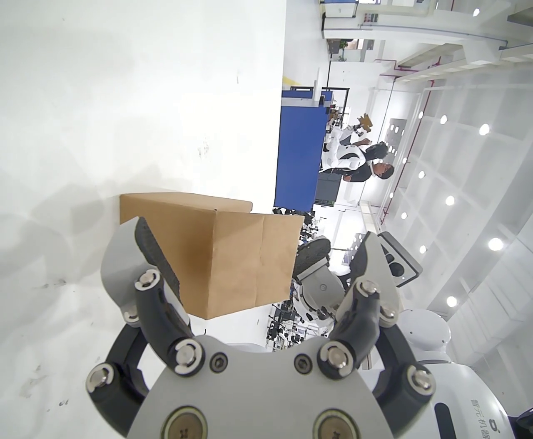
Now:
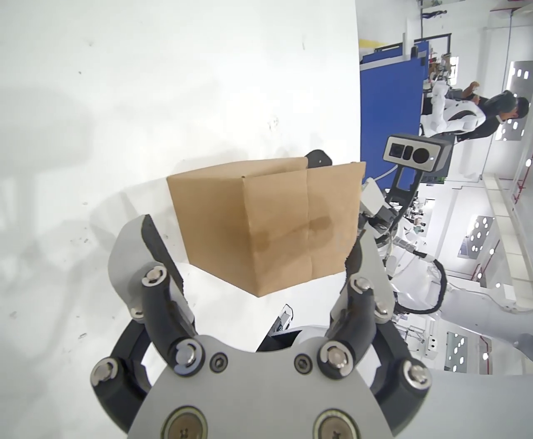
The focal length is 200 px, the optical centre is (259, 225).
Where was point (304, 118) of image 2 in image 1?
[231, 147]
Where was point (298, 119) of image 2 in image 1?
[226, 148]
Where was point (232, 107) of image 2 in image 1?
[161, 130]
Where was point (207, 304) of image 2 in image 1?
hidden
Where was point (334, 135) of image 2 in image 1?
[255, 164]
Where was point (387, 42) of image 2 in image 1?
[301, 83]
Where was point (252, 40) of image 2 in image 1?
[189, 65]
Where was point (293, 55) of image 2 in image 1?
[227, 87]
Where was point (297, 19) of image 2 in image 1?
[234, 54]
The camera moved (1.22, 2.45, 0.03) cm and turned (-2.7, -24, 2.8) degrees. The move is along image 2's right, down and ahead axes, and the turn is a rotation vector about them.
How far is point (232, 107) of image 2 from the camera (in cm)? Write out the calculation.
In image 1: (161, 130)
Lens distortion: small
Corrected for the turn = (161, 130) rotated by (2.7, 24, -2.8) degrees = (246, 132)
Parallax in y = 132 − 107 = 25 px
Pixels from centre = 132 − 225 = -93 px
Depth = (focal length × move down − pixels from centre × move ahead) ÷ parallax = (200 × 2.45 − (-93) × 0.03) ÷ 25 = (490 − (-2.79)) ÷ 25 = 492.79 ÷ 25 = 19.7 cm
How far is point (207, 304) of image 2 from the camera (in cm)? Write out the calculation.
In image 1: hidden, so can't triangulate
Depth ≈ 20.5 cm
